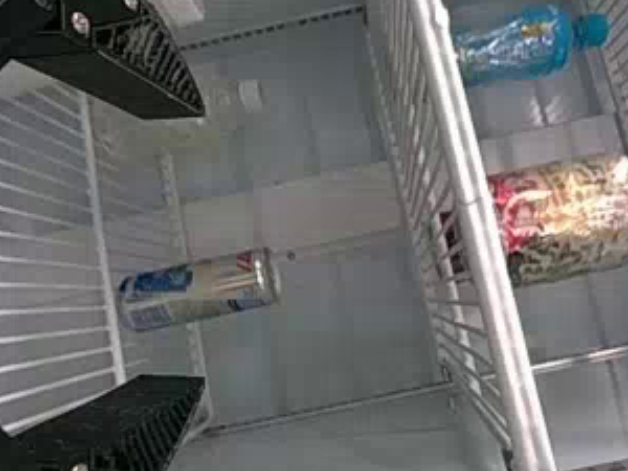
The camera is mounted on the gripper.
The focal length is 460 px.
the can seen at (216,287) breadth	1.9 inches.
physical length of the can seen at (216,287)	5.4 inches.
